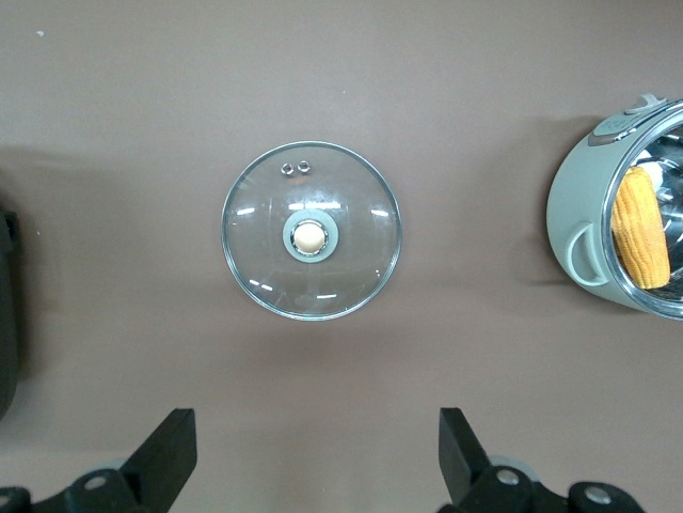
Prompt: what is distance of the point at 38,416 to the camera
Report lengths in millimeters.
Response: About 584 mm.

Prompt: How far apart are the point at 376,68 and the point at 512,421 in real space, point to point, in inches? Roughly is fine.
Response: ~21 in

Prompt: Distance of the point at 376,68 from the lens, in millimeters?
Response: Its depth is about 523 mm.

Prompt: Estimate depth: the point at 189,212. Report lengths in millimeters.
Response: The point at 189,212 sits about 544 mm away.

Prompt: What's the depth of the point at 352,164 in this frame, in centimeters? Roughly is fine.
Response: Roughly 54 cm.

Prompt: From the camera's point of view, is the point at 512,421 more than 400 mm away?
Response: Yes

